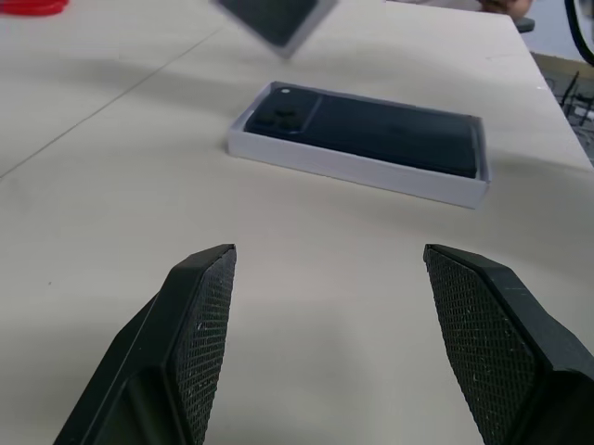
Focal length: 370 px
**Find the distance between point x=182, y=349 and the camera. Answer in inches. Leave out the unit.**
2.5

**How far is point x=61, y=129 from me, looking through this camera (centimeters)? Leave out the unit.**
26.9

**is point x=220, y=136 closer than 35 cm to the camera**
Yes.

